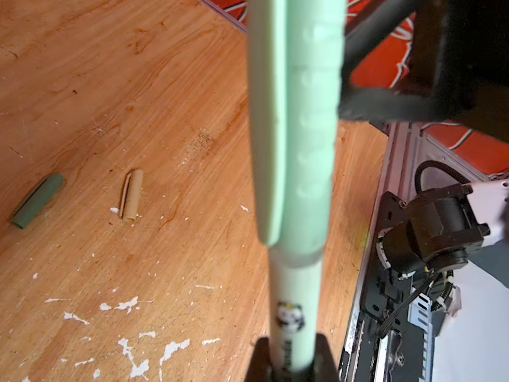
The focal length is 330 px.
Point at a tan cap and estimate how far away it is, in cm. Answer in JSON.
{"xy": [131, 200], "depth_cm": 35.7}
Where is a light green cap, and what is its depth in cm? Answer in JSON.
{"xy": [296, 90], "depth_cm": 5.0}
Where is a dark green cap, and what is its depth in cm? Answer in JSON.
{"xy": [38, 200], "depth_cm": 32.0}
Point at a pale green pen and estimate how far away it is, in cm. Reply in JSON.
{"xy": [290, 315], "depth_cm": 7.0}
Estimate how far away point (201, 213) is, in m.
0.395
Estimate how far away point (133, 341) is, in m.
0.306
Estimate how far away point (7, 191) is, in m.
0.319
